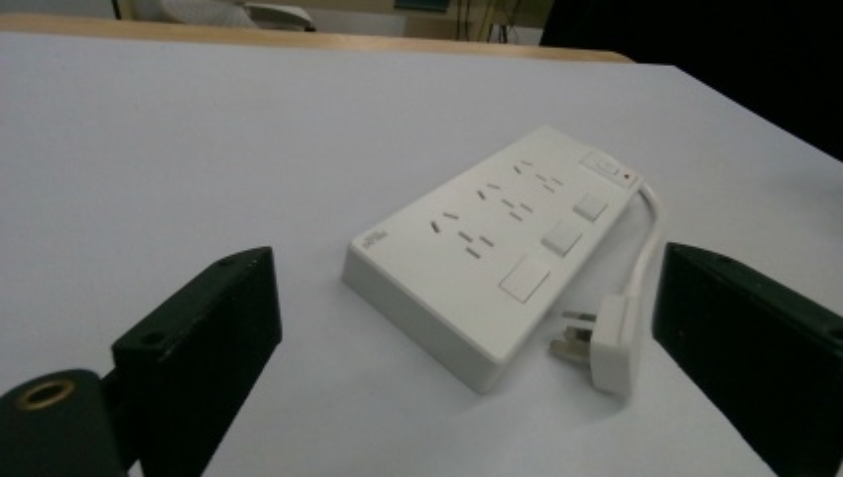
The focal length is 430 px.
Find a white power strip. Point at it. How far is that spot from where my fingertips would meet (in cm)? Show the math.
Where the fingertips would meet: at (458, 267), depth ≈ 11.4 cm
White power strip: at (464, 267), depth ≈ 20.0 cm
Ahead = object depth - fingertip depth = 20.0 - 11.4 = 8.6 cm
Right of the fingertips ≈ 1.0 cm
Down from the fingertips ≈ 0.6 cm
Straight-line distance = √(ahead² + right² + down²) = √(8.6² + 1.0² + 0.6²) = 8.7 cm
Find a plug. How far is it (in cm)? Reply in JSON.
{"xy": [599, 342], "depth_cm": 17.9}
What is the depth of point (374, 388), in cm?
17.3
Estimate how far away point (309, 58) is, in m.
0.387
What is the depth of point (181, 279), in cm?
19.1
